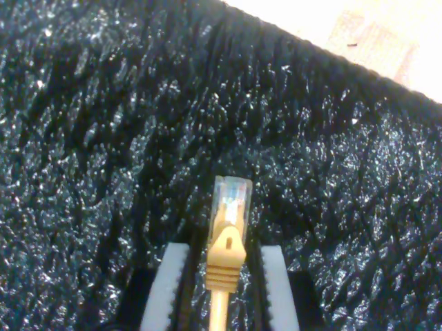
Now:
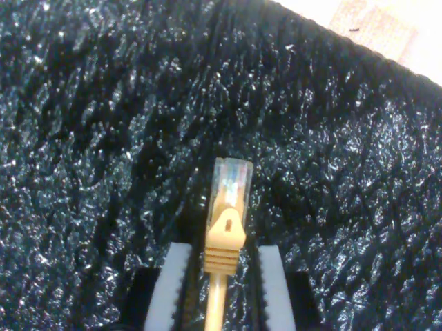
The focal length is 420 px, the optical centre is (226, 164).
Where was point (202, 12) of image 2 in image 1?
[200, 35]
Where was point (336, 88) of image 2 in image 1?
[332, 107]
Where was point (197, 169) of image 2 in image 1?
[196, 187]
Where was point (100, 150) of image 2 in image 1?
[102, 170]
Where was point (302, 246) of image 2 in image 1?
[303, 262]
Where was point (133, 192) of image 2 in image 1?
[134, 210]
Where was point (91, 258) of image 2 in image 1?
[94, 277]
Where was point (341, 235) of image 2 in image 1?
[341, 251]
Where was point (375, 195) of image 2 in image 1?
[373, 211]
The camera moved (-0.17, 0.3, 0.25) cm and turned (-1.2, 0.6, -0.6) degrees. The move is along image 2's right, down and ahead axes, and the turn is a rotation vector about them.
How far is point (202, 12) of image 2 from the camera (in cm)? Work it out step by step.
In image 1: (200, 35)
Lens distortion: small
With the camera's turn undone = (200, 35) rotated by (1.2, -0.6, 0.6) degrees = (197, 25)
Shift in y = 25 - 12 = 13 px
Pixels from centre = 25 - 164 = -139 px
Depth = (focal length · move down - pixels from centre · move ahead) / shift = (420 · 0.3 - (-139) · 0.25) / 13 = (126 - (-34.75)) / 13 = 160.75 / 13 = 12.4 cm
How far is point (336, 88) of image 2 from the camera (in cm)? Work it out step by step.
In image 1: (332, 107)
Lens distortion: small
With the camera's turn undone = (332, 107) rotated by (1.2, -0.6, 0.6) degrees = (328, 99)
Shift in y = 99 - 88 = 11 px
Pixels from centre = 99 - 164 = -65 px
Depth = (focal length · move down - pixels from centre · move ahead) / shift = (420 · 0.3 - (-65) · 0.25) / 11 = (126 - (-16.25)) / 11 = 142.25 / 11 = 12.9 cm
